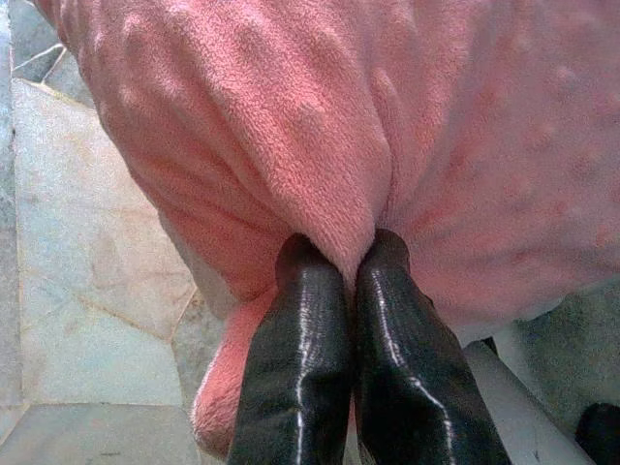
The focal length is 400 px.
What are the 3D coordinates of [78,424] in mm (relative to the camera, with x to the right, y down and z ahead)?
(-281, 223, 463)

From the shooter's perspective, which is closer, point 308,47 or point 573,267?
point 308,47

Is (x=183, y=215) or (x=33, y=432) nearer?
(x=183, y=215)

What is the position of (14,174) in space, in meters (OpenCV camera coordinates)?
(-0.375, -0.074, 0.484)

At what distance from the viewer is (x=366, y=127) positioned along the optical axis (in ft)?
0.27

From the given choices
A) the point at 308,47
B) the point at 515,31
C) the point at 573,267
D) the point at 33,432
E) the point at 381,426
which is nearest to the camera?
the point at 381,426

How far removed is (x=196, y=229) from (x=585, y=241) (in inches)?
4.66

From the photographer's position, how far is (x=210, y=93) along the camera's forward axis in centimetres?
8.1

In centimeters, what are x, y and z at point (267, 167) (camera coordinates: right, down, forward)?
(-1.0, -1.3, 7.9)

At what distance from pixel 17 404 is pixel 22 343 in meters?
0.07

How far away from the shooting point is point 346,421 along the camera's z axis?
62 mm

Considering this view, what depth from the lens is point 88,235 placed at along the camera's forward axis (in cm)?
48.2

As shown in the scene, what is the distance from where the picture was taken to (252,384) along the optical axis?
0.198ft

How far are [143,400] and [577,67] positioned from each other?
51.3 cm

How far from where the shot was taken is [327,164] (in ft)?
0.25

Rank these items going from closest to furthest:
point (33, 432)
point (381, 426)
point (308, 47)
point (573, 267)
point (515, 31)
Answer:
point (381, 426) < point (308, 47) < point (515, 31) < point (573, 267) < point (33, 432)

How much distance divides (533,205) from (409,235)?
1.59 inches

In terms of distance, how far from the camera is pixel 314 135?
77 mm

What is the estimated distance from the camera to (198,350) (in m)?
0.48

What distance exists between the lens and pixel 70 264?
476mm

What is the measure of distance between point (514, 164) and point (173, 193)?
96 mm

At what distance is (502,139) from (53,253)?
52.4 cm
